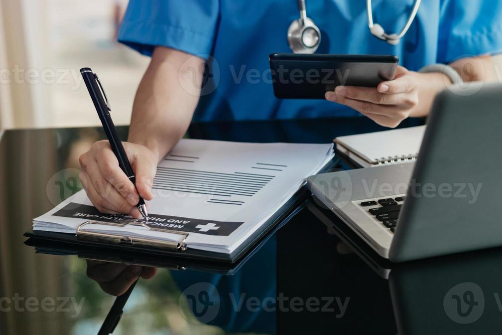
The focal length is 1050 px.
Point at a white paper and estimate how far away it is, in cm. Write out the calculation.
Pixel: (206, 192)
Opposite edges: (35, 229), (332, 157)
Span in pixels = sqrt((332 - 35)^2 + (229 - 157)^2) = 306 px
Physical span ≈ 26.7 cm
Depth = focal length * physical span / span in pixels = 1050 * 26.7 / 306 = 91.6 cm
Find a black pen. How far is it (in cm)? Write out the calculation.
Pixel: (109, 127)
Opposite edges: (85, 67), (144, 217)
Span in pixels = sqrt((144 - 85)^2 + (217 - 67)^2) = 161 px
Physical span ≈ 13.4 cm
Depth = focal length * physical span / span in pixels = 1050 * 13.4 / 161 = 87.4 cm
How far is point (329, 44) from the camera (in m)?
1.271
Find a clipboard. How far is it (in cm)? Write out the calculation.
Pixel: (160, 247)
Opposite edges: (28, 245), (298, 212)
Span in pixels = sqrt((298 - 28)^2 + (245 - 212)^2) = 272 px
Physical span ≈ 21.6 cm
Depth = focal length * physical span / span in pixels = 1050 * 21.6 / 272 = 83.4 cm
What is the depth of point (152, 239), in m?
0.823
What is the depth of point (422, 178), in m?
0.744
